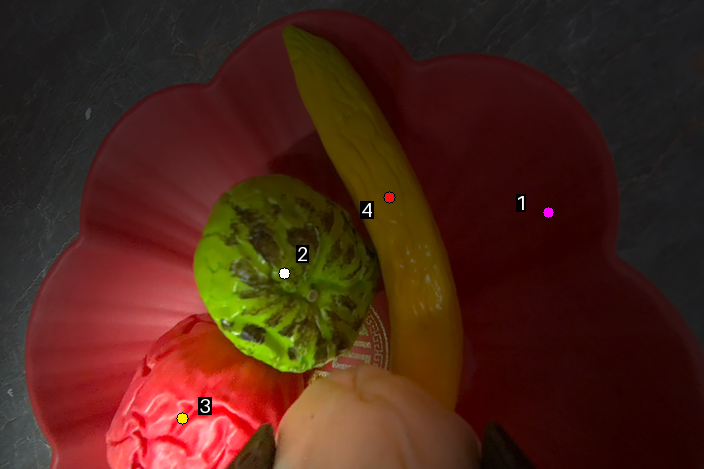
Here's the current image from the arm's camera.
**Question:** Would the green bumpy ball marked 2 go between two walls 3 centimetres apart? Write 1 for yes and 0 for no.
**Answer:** 0

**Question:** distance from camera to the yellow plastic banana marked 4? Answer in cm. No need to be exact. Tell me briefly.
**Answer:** In camera coordinates, the yellow plastic banana marked 4 has a depth of 12 centimetres.

